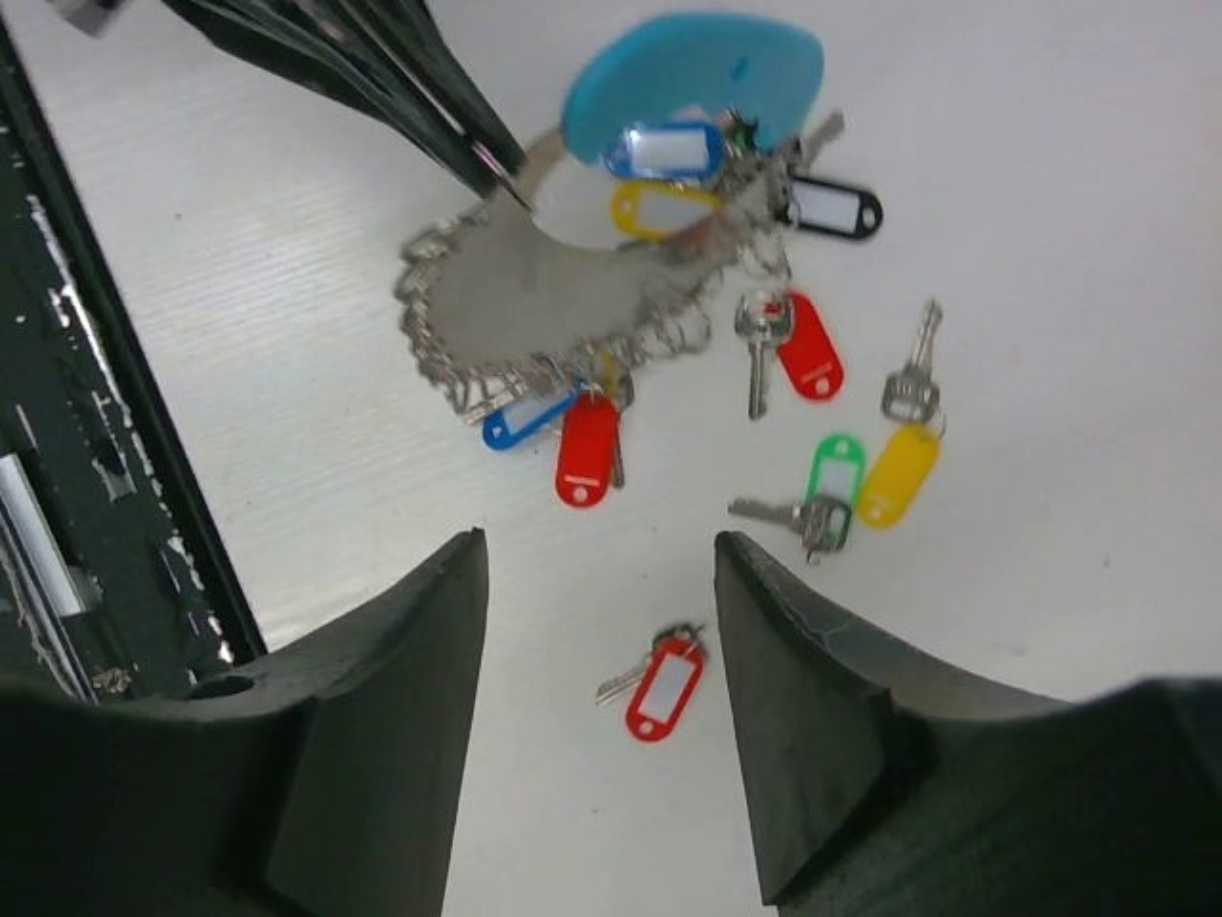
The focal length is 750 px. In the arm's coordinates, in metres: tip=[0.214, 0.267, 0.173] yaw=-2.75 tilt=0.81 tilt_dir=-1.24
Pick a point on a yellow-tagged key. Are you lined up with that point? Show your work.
Yellow-tagged key: pixel (902, 469)
Spot straight below the gripper: (579, 472)
Offset right in the picture ≈ 0.138 m
Offset up in the picture ≈ 0.001 m
Picture right, in the arm's axes = (cos(yaw), sin(yaw)) = (cos(-2.75), sin(-2.75)) = (-0.924, -0.382)
Picture up, in the arm's axes = (-sin(yaw), cos(yaw)) = (0.382, -0.924)
Move = offset right × picture right + offset up × picture up = 0.138 × (-0.924, -0.382) + 0.001 × (0.382, -0.924) = (-0.127, -0.054) m
Goal = tip + move = (0.214, 0.267) + (-0.127, -0.054) = (0.087, 0.213) m
Length of the move = √((-0.127)² + (-0.054)²) = 0.138 m
Lined up (within 0.02 m)? 0.138 ≥ 0.02, so no
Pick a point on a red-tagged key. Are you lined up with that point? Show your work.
Red-tagged key: pixel (592, 421)
Spot straight below the gripper: (579, 472)
Offset right in the picture ≈ 0.006 m
Offset up in the picture ≈ 0.021 m
Picture right, in the arm's axes = (cos(yaw), sin(yaw)) = (cos(-2.75), sin(-2.75)) = (-0.924, -0.382)
Picture up, in the arm's axes = (-sin(yaw), cos(yaw)) = (0.382, -0.924)
Move = offset right × picture right + offset up × picture up = 0.006 × (-0.924, -0.382) + 0.021 × (0.382, -0.924) = (0.002, -0.022) m
Goal = tip + move = (0.214, 0.267) + (0.002, -0.022) = (0.216, 0.245) m
Length of the move = √(0.002² + (-0.022)²) = 0.022 m
Lined up (within 0.02 m)? 0.022 ≥ 0.02, so no
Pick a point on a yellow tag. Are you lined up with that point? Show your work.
Yellow tag: pixel (652, 211)
Spot straight below the gripper: (579, 472)
Offset right in the picture ≈ 0.017 m
Offset up in the picture ≈ 0.081 m
Picture right, in the arm's axes = (cos(yaw), sin(yaw)) = (cos(-2.75), sin(-2.75)) = (-0.924, -0.382)
Picture up, in the arm's axes = (-sin(yaw), cos(yaw)) = (0.382, -0.924)
Move = offset right × picture right + offset up × picture up = 0.017 × (-0.924, -0.382) + 0.081 × (0.382, -0.924) = (0.015, -0.081) m
Goal = tip + move = (0.214, 0.267) + (0.015, -0.081) = (0.229, 0.186) m
Length of the move = √(0.015² + (-0.081)²) = 0.082 m
Lined up (within 0.02 m)? 0.082 ≥ 0.02, so no
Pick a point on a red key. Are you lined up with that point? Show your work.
Red key: pixel (808, 354)
Spot straight below the gripper: (579, 472)
Offset right in the picture ≈ 0.096 m
Offset up in the picture ≈ 0.049 m
Picture right, in the arm's axes = (cos(yaw), sin(yaw)) = (cos(-2.75), sin(-2.75)) = (-0.924, -0.382)
Picture up, in the arm's axes = (-sin(yaw), cos(yaw)) = (0.382, -0.924)
Move = offset right × picture right + offset up × picture up = 0.096 × (-0.924, -0.382) + 0.049 × (0.382, -0.924) = (-0.070, -0.082) m
Goal = tip + move = (0.214, 0.267) + (-0.070, -0.082) = (0.144, 0.185) m
Length of the move = √((-0.070)² + (-0.082)²) = 0.108 m
Lined up (within 0.02 m)? 0.108 ≥ 0.02, so no
